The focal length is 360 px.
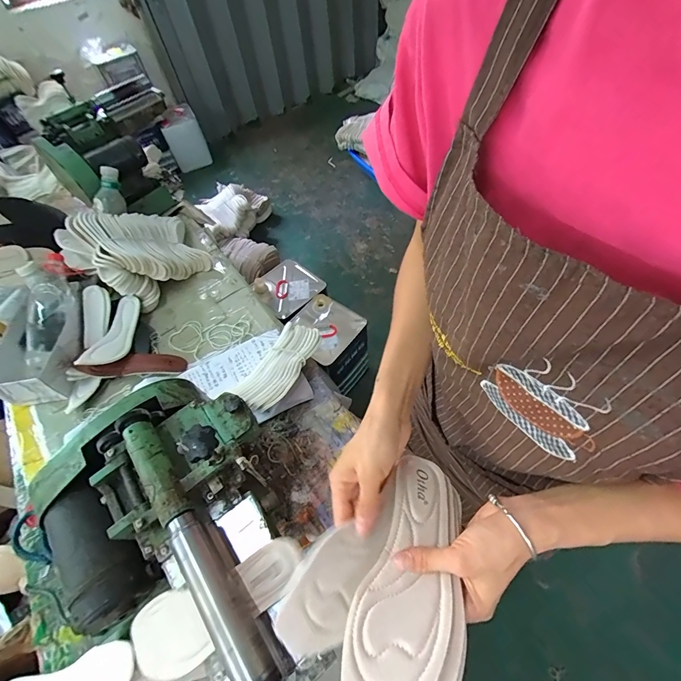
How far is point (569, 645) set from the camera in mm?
1017

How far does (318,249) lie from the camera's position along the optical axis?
78.84 inches

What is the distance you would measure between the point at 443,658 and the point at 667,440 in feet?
0.708

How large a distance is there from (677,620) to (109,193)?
2031 millimetres

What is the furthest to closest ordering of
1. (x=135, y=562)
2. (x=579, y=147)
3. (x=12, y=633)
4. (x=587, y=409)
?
(x=12, y=633) > (x=135, y=562) > (x=587, y=409) > (x=579, y=147)

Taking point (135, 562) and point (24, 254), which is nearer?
point (135, 562)

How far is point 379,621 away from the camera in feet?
0.916

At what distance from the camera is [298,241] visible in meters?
2.041

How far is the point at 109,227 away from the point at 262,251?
96.2 centimetres

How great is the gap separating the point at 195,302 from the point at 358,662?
0.849m

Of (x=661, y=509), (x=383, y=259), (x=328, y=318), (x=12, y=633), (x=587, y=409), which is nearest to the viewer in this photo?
(x=587, y=409)

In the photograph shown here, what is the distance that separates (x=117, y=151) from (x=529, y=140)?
3.946ft

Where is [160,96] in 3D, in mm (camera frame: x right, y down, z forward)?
(-580, -787, 1150)

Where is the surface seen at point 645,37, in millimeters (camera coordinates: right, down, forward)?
(122, -121, 143)

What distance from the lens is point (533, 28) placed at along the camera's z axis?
0.173 meters

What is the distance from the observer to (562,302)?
18.5 centimetres

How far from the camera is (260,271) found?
179.4 cm

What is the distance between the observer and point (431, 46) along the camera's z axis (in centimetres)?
22.1

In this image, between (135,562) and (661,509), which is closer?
(661,509)

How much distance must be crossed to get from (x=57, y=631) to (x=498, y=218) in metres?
0.834

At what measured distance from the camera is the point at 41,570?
0.613m

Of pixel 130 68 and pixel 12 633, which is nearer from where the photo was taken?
pixel 12 633

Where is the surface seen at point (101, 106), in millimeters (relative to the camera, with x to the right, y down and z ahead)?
(-715, -700, 1067)
